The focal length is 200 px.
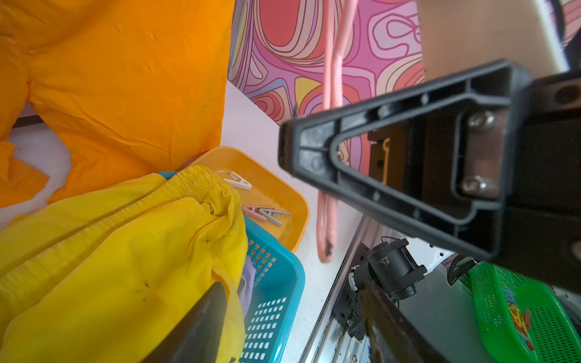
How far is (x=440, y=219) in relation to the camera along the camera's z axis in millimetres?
74

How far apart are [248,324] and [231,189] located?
19.4 centimetres

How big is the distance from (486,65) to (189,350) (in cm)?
13.2

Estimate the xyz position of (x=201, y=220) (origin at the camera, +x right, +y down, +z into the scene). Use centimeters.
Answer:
(-10.6, 4.6, 23.7)

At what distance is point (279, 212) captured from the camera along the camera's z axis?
0.465 m

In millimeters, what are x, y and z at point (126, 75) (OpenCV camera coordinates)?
(-211, -123, 258)

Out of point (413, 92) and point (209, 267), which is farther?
point (209, 267)

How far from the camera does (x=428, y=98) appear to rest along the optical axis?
0.071m

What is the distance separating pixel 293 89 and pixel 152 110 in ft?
1.635

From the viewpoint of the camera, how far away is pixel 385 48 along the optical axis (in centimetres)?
51.2

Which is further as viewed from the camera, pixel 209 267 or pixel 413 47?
pixel 413 47

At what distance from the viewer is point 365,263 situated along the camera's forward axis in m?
0.404

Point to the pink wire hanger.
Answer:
[325,226]

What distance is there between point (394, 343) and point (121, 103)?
366 mm

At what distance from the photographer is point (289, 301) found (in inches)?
10.54

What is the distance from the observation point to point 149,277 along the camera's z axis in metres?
0.169

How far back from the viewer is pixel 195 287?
197 millimetres

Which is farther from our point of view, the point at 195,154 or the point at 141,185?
the point at 195,154
